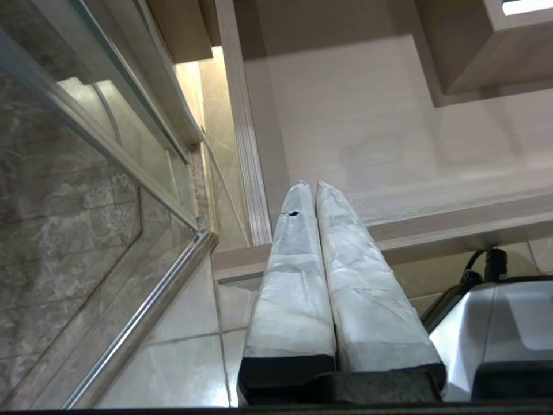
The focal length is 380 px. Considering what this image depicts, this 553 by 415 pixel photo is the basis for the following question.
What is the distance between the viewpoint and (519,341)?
1.201 ft

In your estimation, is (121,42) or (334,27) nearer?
(121,42)

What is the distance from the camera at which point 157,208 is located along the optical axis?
60.9 centimetres

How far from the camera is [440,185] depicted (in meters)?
0.410

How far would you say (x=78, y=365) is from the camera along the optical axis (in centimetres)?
52.4

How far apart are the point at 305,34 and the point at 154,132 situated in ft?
0.734

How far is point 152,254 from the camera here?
0.562 meters

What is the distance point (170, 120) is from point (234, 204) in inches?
6.78

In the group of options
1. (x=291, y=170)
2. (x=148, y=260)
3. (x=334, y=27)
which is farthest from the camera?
(x=148, y=260)

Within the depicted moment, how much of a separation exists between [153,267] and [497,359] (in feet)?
1.474

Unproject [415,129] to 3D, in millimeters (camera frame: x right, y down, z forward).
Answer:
(157, -89, 428)

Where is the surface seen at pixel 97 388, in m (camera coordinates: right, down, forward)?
(-0.256, 0.257, 0.524)

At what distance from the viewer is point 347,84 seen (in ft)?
1.453

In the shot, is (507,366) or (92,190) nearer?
(507,366)

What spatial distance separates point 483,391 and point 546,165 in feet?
0.843

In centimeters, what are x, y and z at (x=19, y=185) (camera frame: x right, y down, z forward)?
(-42.3, -3.6, 61.1)

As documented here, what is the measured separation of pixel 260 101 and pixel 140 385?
0.432 metres

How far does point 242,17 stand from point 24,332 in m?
0.530

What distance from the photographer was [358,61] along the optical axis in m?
0.451

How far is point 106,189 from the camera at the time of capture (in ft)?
2.011

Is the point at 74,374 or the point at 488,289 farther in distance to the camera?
the point at 74,374

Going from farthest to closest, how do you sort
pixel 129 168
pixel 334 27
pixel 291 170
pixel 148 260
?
pixel 148 260
pixel 334 27
pixel 291 170
pixel 129 168

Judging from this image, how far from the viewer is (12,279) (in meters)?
0.558
